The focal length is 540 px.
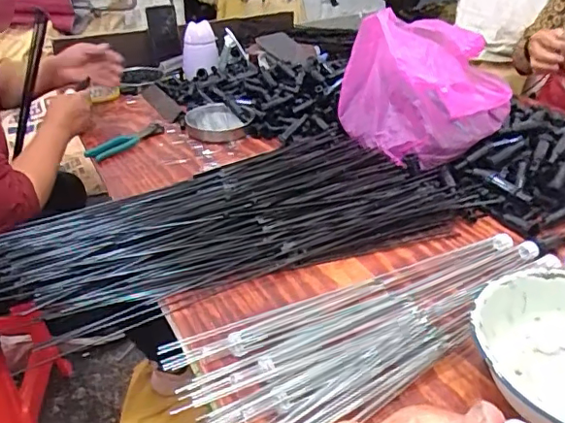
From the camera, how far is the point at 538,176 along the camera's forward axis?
2.622 ft

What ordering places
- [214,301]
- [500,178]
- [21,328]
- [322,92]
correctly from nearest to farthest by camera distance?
[214,301] → [500,178] → [322,92] → [21,328]

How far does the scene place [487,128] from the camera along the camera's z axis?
2.710ft

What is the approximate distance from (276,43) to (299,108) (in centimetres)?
30.2

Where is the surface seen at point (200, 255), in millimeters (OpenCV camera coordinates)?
(-100, 54, 661)

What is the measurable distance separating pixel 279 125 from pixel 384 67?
24.7cm

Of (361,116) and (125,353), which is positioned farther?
(125,353)

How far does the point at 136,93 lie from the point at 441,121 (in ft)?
2.237

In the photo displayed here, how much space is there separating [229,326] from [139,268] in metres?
0.142

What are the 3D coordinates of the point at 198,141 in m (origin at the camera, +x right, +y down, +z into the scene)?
(-0.150, -0.126, 0.961)

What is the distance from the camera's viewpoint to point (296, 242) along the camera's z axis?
687 millimetres

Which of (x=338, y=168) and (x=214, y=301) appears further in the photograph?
(x=338, y=168)

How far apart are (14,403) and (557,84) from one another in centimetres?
153.4

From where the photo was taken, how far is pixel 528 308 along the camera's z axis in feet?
1.915

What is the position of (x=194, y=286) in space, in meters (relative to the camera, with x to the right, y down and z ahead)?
(-0.104, 0.089, 0.642)

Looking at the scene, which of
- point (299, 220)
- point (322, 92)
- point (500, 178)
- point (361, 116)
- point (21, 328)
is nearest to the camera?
point (299, 220)

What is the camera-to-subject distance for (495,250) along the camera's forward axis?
2.311 feet

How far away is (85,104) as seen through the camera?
965 millimetres

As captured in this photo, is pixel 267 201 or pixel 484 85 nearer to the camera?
pixel 267 201

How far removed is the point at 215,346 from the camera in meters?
0.553

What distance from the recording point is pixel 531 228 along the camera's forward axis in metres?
0.736

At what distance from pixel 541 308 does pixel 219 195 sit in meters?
0.402

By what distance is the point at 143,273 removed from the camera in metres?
0.632
